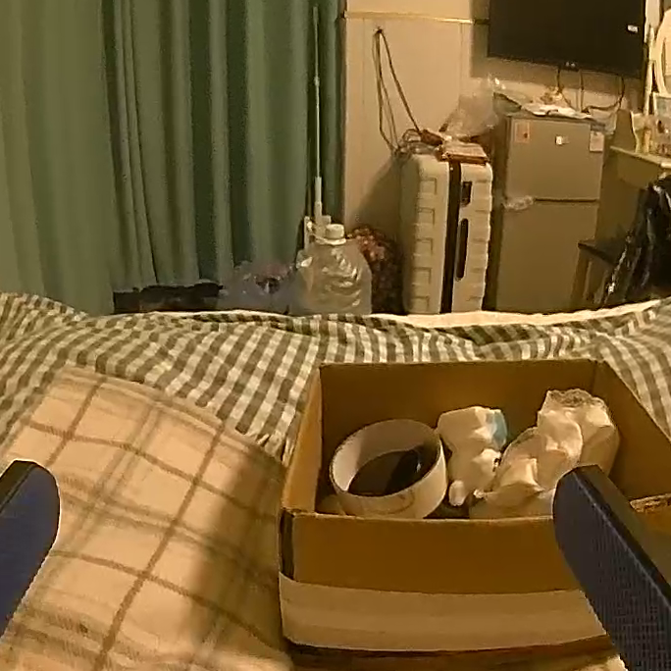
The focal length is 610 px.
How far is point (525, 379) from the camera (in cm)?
41.8
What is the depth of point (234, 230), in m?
2.471
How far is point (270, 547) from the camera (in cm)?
35.4
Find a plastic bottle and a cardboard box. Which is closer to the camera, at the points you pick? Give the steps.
Plastic bottle: at (335, 278), depth ≈ 182.8 cm
Cardboard box: at (493, 588), depth ≈ 25.4 cm
Compare the depths: 25.4 < 182.8
Closer: cardboard box
